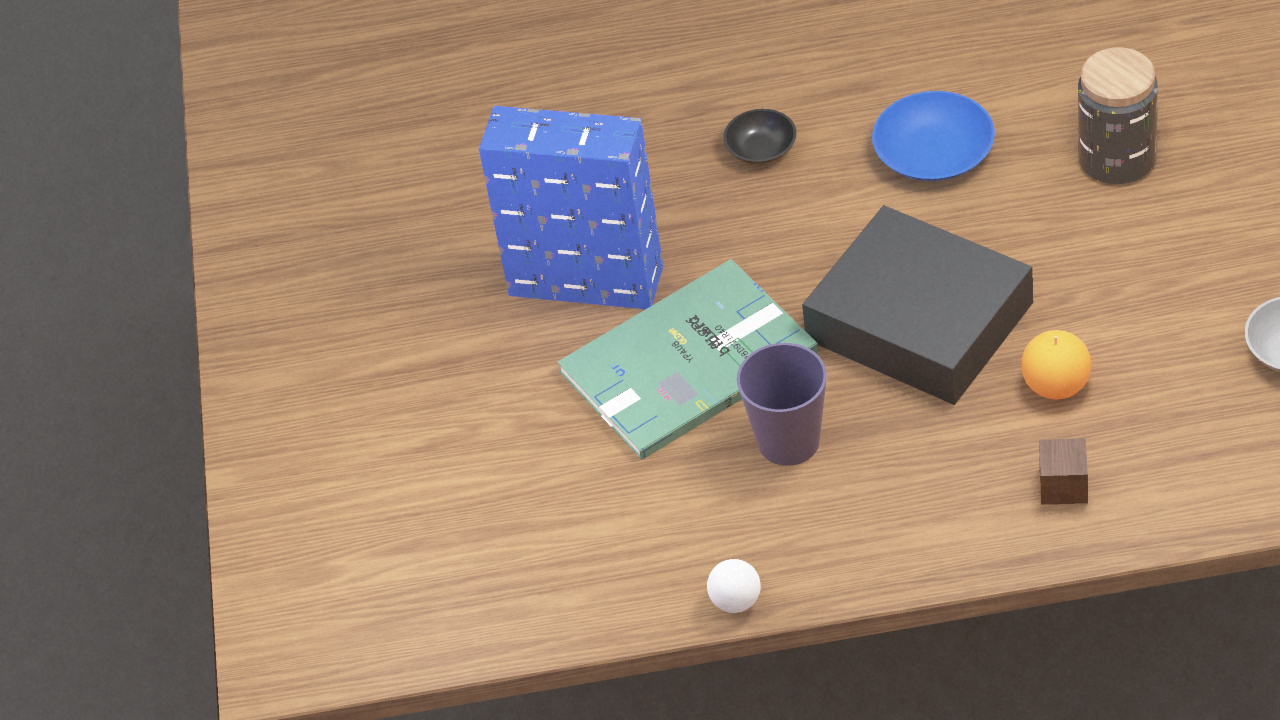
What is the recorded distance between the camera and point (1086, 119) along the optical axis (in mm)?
3321

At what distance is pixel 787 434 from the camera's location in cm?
313.3

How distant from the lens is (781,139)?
3461 millimetres

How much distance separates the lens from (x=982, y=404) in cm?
320.5

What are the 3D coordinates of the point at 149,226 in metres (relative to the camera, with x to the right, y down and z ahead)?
(-0.663, -0.180, 4.414)

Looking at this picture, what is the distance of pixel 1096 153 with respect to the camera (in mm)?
3345

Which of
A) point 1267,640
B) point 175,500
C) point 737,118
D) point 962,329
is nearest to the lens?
point 962,329

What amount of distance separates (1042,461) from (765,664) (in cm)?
82.4

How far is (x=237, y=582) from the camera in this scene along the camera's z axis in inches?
124.40

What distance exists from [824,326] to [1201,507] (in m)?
0.42

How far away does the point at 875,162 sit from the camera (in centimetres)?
343.2

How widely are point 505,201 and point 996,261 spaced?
49.2 centimetres

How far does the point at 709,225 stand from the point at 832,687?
681 millimetres

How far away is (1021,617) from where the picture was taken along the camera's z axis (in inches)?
151.38

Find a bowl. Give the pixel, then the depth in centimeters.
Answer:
(933, 135), 344.3 centimeters

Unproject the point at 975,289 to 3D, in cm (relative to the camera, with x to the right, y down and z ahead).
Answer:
(33.2, -7.0, 322.9)

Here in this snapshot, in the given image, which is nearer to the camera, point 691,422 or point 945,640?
point 691,422

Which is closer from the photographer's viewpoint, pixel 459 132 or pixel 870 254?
pixel 870 254

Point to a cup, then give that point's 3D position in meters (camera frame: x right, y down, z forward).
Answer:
(784, 400), at (0.142, 0.040, 3.200)
